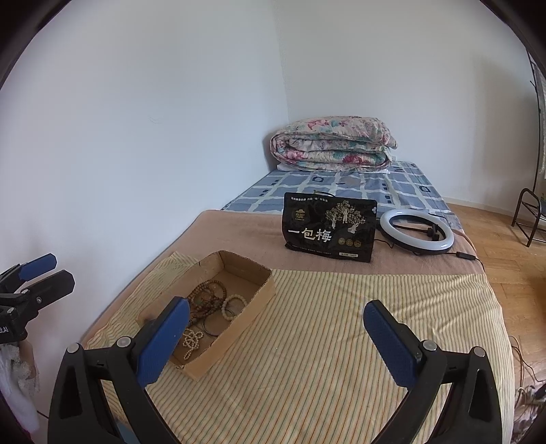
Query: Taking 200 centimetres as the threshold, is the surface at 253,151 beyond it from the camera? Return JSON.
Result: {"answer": false}
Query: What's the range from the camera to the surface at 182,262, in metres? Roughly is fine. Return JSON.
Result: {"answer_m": 0.56}
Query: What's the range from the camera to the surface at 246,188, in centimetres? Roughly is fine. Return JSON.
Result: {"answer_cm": 111}
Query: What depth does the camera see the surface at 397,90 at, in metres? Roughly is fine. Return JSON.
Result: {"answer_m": 1.07}
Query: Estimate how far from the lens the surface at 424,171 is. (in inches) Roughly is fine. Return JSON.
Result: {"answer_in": 52}
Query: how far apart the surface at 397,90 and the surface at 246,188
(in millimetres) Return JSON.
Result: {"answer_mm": 1336}
